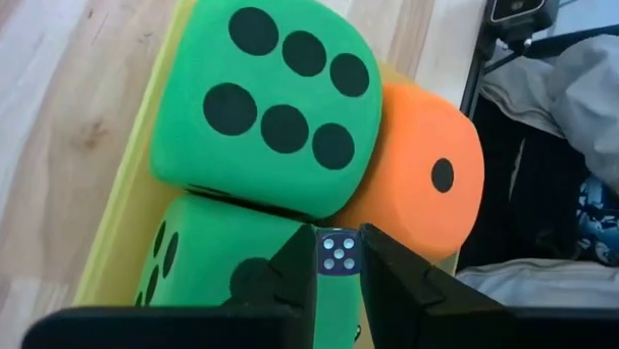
Operator: Identify whichever of the orange-red die at (427, 176) and the green die at (265, 104) lies farther from the camera.
Robot: the orange-red die
Operator: Camera distance of the spot at pixel (299, 185)?
Robot: 0.114 m
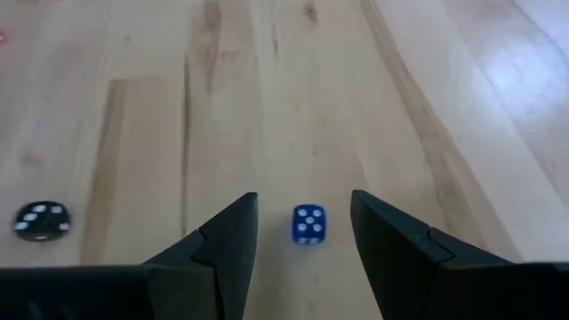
Operator: Identify whichever of the spot at pixel (564, 166) and the small blue die at (308, 223) lies farther from the camera.
Robot: the spot at pixel (564, 166)
Operator: Camera distance of the spot at pixel (481, 69)?
Robot: 0.172 m
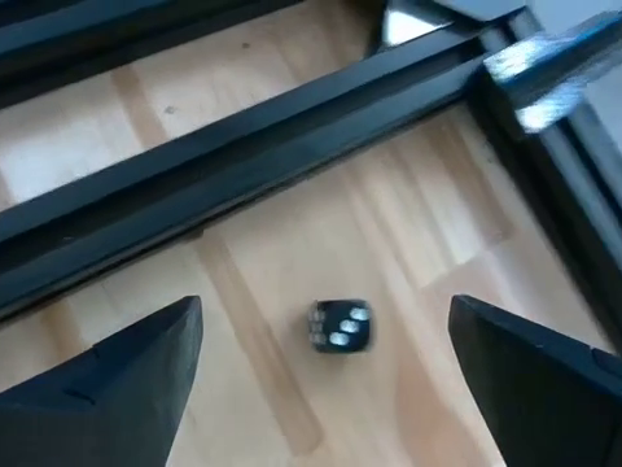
Operator: Identify whichever of the black frame rail at (196, 169) and the spot at pixel (449, 55) lies farther from the camera.
Robot: the spot at pixel (449, 55)
Operator: Camera distance of the spot at pixel (500, 65)?
Robot: 0.122 m
